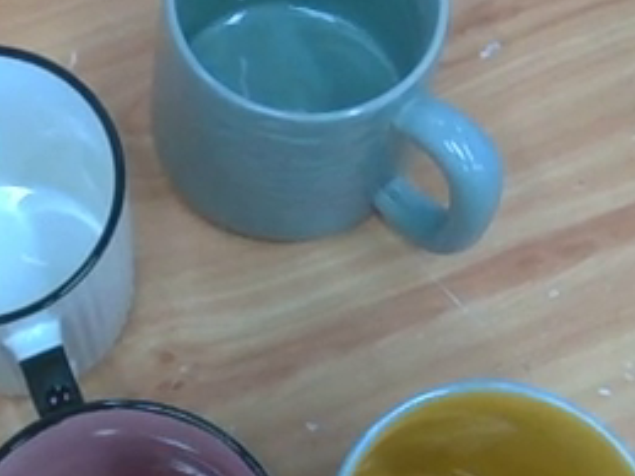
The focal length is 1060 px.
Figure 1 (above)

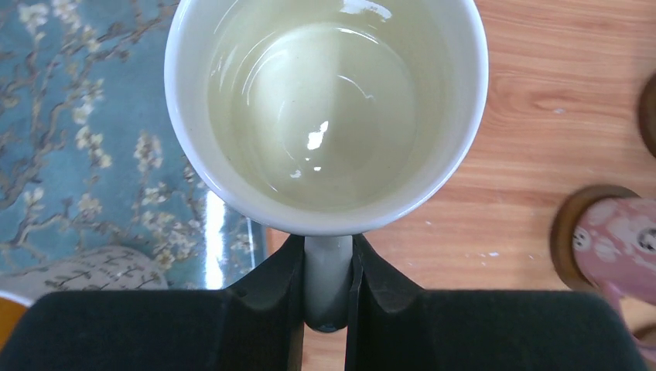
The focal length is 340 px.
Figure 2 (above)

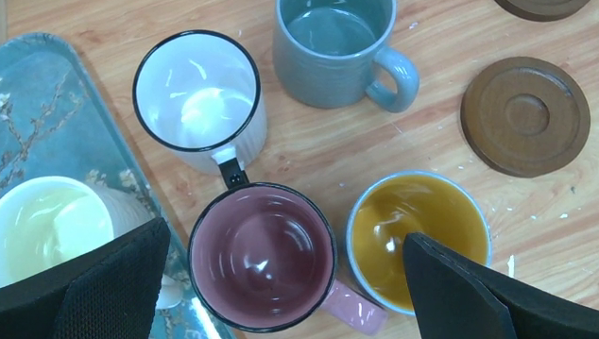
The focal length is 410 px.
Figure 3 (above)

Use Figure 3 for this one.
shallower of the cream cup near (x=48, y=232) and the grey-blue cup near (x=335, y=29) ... The cream cup.
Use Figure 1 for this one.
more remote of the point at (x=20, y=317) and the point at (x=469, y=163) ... The point at (x=469, y=163).
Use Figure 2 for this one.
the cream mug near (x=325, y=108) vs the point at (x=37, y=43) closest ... The cream mug near (x=325, y=108).
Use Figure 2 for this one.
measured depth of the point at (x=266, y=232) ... 28 centimeters.
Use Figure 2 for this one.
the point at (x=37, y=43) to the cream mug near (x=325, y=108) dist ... 26 centimeters.
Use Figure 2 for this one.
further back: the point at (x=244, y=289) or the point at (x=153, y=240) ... The point at (x=153, y=240).
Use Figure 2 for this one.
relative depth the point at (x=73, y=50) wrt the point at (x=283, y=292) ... 18 centimeters.
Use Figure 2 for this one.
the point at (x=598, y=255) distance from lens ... 28 centimeters.
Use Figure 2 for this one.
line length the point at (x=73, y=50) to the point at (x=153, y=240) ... 16 centimeters.
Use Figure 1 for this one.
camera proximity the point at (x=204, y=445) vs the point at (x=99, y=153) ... The point at (x=204, y=445).
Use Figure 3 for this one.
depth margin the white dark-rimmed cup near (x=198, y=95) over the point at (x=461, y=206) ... 8 centimeters.
